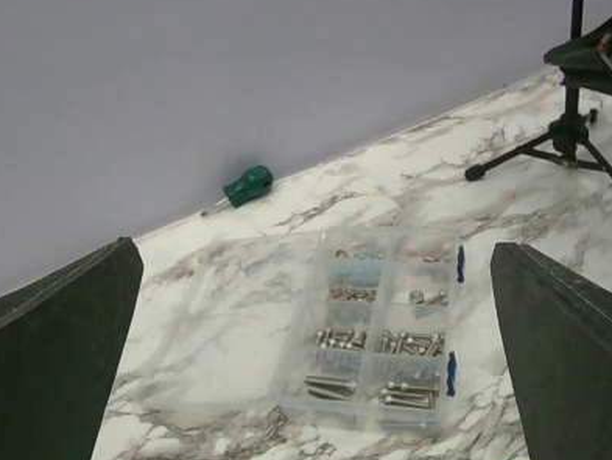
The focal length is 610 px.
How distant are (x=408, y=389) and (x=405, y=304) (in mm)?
95

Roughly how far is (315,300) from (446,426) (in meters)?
0.179

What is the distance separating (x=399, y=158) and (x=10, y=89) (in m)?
0.434

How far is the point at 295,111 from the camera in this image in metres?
0.730

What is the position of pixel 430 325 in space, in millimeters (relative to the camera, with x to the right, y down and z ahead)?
(113, 85, 554)

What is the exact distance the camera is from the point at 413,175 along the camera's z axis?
2.366 feet

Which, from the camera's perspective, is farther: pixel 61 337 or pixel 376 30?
pixel 376 30

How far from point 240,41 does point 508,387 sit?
1.436 feet

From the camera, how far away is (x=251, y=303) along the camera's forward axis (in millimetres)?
625

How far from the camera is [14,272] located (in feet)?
2.348

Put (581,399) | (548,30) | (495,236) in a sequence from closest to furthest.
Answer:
(581,399)
(495,236)
(548,30)

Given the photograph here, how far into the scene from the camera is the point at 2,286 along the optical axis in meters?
0.717

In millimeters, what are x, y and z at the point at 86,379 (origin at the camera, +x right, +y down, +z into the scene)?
(-43, 29, 125)

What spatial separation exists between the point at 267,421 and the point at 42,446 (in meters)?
0.431

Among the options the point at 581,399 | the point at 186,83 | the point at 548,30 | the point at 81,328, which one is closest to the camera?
the point at 581,399

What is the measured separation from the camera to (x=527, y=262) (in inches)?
4.87

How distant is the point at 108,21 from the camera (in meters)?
0.595

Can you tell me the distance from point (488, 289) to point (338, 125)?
300mm

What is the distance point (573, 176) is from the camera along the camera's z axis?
0.660 m

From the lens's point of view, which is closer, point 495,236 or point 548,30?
point 495,236

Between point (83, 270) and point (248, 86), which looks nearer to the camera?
point (83, 270)

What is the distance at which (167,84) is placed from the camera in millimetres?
654

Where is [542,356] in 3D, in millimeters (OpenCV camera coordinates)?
(44, 23, 113)
